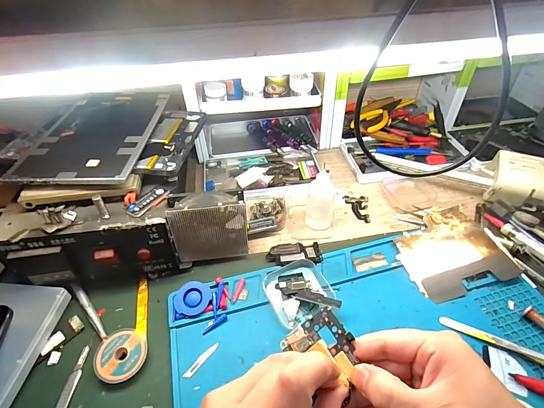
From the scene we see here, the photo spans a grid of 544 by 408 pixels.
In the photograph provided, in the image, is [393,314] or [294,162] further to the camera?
[294,162]

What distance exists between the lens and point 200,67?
0.43 m

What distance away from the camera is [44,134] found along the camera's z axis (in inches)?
15.04

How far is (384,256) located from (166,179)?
26.8cm

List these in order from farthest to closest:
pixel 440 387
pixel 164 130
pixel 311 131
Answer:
pixel 311 131 → pixel 164 130 → pixel 440 387

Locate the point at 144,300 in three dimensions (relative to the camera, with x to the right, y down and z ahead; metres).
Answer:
(-0.139, 0.105, 0.343)

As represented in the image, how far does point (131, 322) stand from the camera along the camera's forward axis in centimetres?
32.9

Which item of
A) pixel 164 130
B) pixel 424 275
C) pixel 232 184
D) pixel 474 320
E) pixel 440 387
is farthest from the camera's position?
pixel 232 184

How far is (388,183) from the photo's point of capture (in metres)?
0.47

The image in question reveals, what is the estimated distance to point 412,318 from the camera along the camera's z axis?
0.32 meters

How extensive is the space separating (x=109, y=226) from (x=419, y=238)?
13.48 inches

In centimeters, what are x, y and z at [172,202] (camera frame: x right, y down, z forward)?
(-10.4, -0.1, 33.3)

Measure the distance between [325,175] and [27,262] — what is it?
327 mm

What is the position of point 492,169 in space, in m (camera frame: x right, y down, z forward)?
(0.309, -0.049, 0.443)

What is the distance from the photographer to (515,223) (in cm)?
39.3

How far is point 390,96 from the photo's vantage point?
23.41 inches

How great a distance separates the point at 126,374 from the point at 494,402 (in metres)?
0.28

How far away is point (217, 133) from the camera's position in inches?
23.21

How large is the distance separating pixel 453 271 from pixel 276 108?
319 mm

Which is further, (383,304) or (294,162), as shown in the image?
(294,162)

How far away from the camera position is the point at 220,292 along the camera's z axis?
0.34 meters

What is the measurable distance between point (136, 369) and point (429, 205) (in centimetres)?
40.4

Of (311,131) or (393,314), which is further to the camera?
(311,131)
